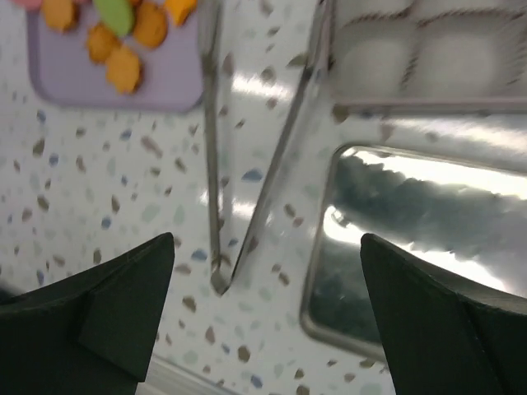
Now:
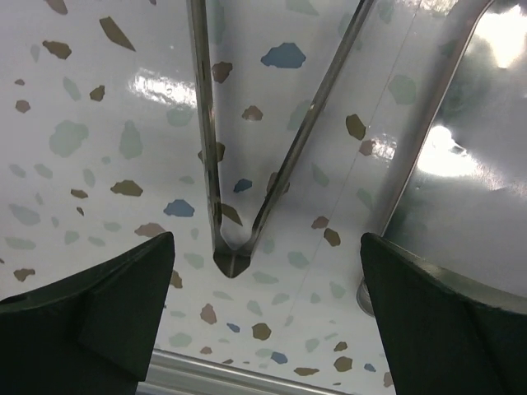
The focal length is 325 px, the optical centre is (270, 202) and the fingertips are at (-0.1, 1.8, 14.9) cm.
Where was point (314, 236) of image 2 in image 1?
[274, 277]
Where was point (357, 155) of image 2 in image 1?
[292, 227]
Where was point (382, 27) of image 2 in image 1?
[296, 162]
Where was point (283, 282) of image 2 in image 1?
[257, 311]
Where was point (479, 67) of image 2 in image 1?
[346, 180]
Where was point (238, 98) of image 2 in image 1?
[231, 195]
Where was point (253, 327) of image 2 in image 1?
[238, 349]
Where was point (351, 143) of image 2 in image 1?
[288, 219]
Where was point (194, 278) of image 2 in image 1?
[203, 305]
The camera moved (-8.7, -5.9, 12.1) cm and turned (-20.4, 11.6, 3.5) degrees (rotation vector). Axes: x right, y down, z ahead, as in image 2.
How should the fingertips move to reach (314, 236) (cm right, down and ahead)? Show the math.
In image 1: (274, 277)
Lens distortion: small
With the camera's turn undone = (274, 277) rotated by (20.4, -11.6, -3.5) degrees = (208, 161)
Parallax in x = 208 - 314 = -106 px
Pixels from centre = 208 - 270 = -62 px
Depth = (focal length · move right - pixels from centre · move ahead) / parallax = (325 · (-8.7) - (-62) · 12.1) / (-106) = (-2827.5 - (-750.2)) / (-106) = -2077.3 / (-106) = 19.6 cm
Right of the camera = (x - centre x) · depth / focal length = (314 - 270) · 19.6 / 325 = 2.7 cm
Down from the camera = (y - centre y) · depth / focal length = (236 - 202) · 19.6 / 325 = 2.1 cm
From the fingertips = (right, down, depth) - fingertips = (2.7, 2.1, 19.6) - (-0.1, 1.8, 14.9) = (2.8, 0.3, 4.7) cm
Between the fingers? no
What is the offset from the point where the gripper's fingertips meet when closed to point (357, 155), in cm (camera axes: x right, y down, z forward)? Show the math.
In image 1: (292, 227)
Lens distortion: small
With the camera's turn undone = (292, 227) rotated by (20.4, -11.6, -3.5) degrees = (223, 109)
Parallax in x = 223 - 357 = -134 px
Pixels from centre = 223 - 270 = -47 px
Depth = (focal length · move right - pixels from centre · move ahead) / parallax = (325 · (-8.7) - (-47) · 12.1) / (-134) = (-2827.5 - (-568.7)) / (-134) = -2258.8 / (-134) = 16.9 cm
Right of the camera = (x - centre x) · depth / focal length = (357 - 270) · 16.9 / 325 = 4.5 cm
Down from the camera = (y - centre y) · depth / focal length = (155 - 202) · 16.9 / 325 = -2.4 cm
From the fingertips = (right, down, depth) - fingertips = (4.5, -2.4, 16.9) - (-0.1, 1.8, 14.9) = (4.6, -4.2, 2.0) cm
Between the fingers? no
